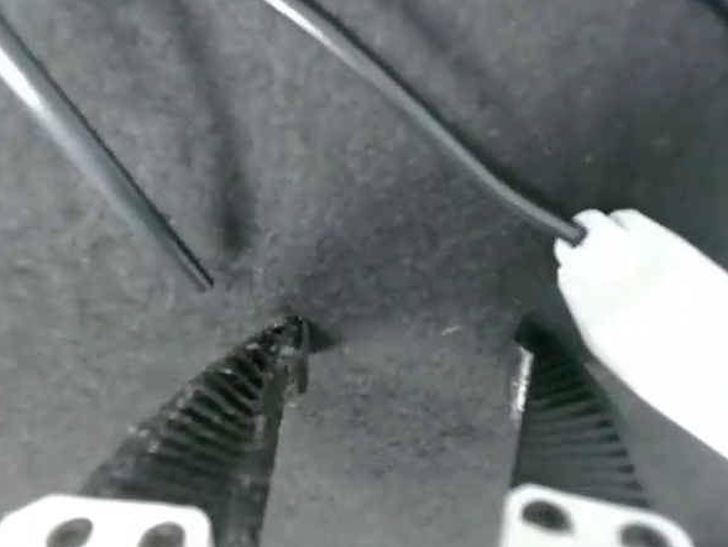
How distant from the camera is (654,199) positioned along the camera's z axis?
96 millimetres

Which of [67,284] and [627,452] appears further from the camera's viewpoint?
[67,284]

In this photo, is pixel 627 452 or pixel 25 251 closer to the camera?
pixel 627 452

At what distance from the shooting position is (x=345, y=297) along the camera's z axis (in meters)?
0.11

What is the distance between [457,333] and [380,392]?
0.02 metres

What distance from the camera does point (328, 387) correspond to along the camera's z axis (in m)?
0.13

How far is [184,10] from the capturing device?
77 mm

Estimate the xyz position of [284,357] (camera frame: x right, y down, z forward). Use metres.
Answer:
(-0.015, 0.016, 0.107)

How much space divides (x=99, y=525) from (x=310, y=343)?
0.177 ft

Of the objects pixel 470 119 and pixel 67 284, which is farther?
pixel 67 284

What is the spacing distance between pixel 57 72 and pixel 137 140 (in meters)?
0.01

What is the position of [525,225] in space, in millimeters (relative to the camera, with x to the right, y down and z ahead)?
(29, -9, 101)

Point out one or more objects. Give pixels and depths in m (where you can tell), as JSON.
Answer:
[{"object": "white plastic block", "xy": [660, 305], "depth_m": 0.093}, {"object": "black cable", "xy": [396, 94]}]

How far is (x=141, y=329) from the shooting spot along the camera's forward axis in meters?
0.12

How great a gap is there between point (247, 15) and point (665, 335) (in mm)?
83

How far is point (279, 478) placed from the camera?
0.489 ft

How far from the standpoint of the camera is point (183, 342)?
118mm

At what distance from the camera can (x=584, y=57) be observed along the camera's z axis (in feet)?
0.27
